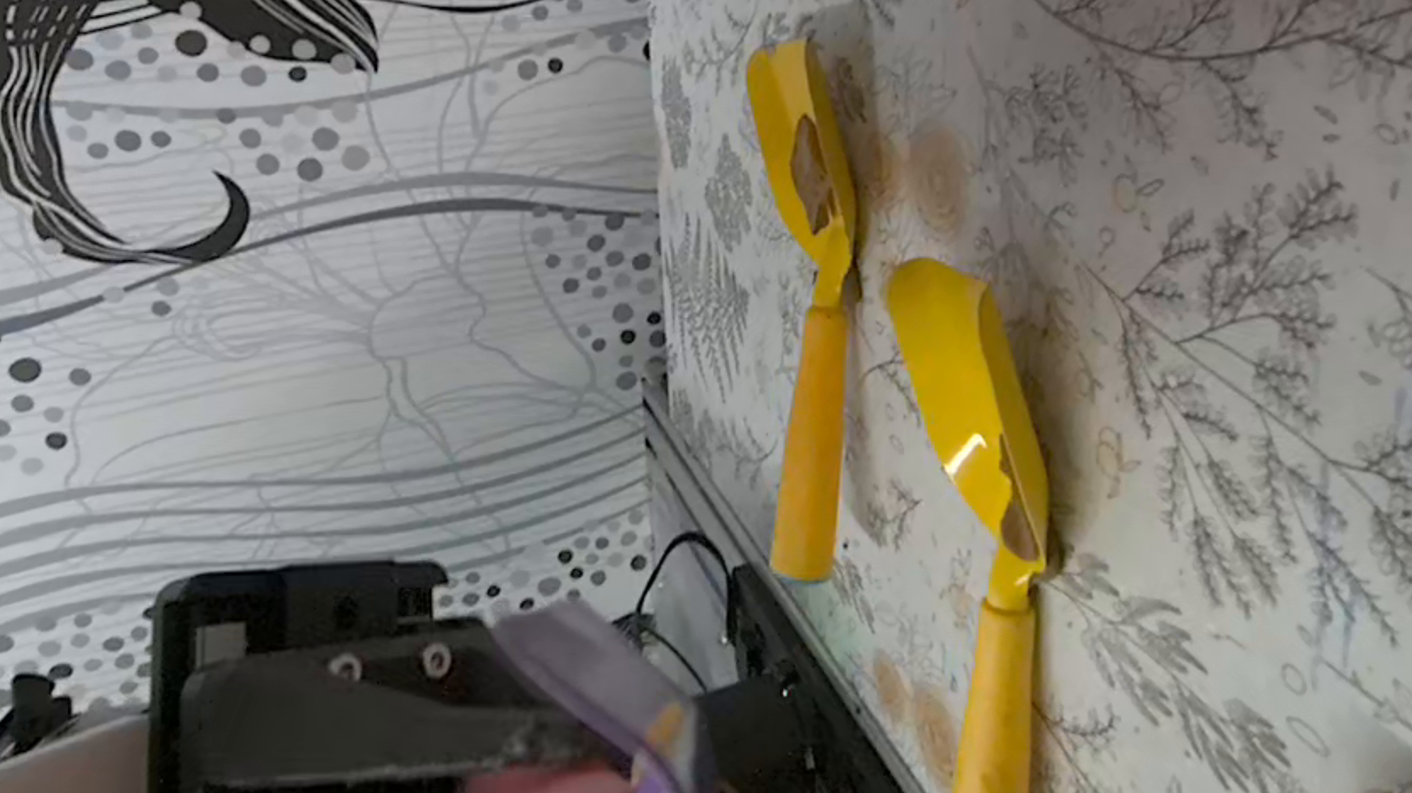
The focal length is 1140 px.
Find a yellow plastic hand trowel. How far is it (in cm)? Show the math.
Pixel: (785, 89)
Edges: (797, 41), (824, 578)
Span in pixels = √((824 − 797)² + (578 − 41)²) = 538 px
Actual span ≈ 19.6 cm
Distance from the camera = focal length × actual span ÷ span in pixels = 1140 × 19.6 ÷ 538 = 41.5 cm
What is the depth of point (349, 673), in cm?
21.3
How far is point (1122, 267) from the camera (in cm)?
29.5
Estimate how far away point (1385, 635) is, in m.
0.230
